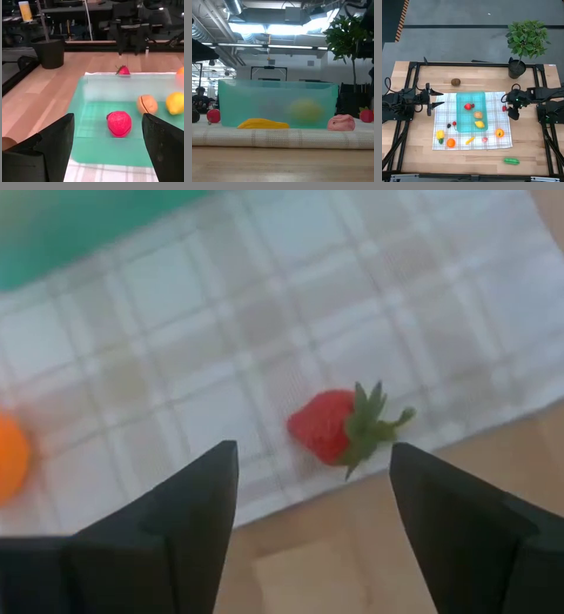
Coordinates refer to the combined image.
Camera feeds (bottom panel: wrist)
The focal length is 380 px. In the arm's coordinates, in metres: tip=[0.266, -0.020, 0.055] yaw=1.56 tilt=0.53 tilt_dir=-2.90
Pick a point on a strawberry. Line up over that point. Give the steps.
Strawberry: pixel (342, 426)
Where the gripper would land: (325, 464)
Error right in the image: about 0.007 m
Error up in the image: about 0.015 m
Image right, in the arm's axes = (cos(yaw), sin(yaw)) = (cos(1.56), sin(1.56)) = (0.011, 1.000)
Image up, in the arm's axes = (-sin(yaw), cos(yaw)) = (-1.000, 0.011)
Move = error right * image right + error up * image up = 0.007 * (0.011, 1.000) + 0.015 * (-1.000, 0.011) = (-0.015, 0.007) m
New position = tip + move = (0.266, -0.020) + (-0.015, 0.007) = (0.251, -0.013) m
Length of the move = sqrt((-0.015)^2 + 0.007^2) = 0.017 m
Lined up before moving (within 0.02 m)? 0.017 < 0.02, so yes
